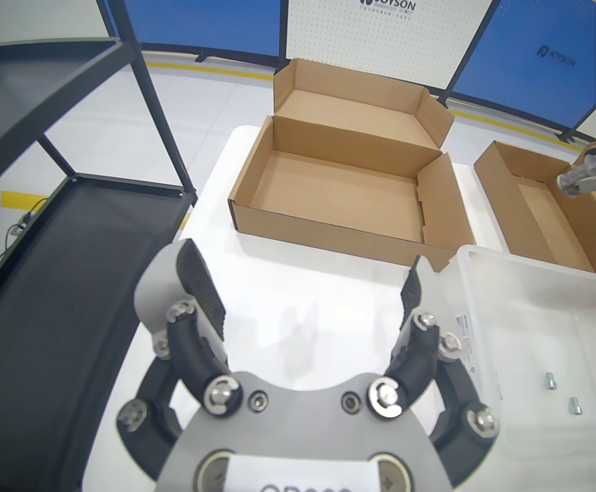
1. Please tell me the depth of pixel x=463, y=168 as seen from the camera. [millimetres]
472
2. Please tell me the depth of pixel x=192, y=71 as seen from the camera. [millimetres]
1741
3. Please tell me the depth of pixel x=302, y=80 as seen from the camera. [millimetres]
479
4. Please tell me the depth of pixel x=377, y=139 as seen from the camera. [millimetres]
383
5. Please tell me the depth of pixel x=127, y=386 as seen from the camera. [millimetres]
223
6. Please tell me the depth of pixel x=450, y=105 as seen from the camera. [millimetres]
1835
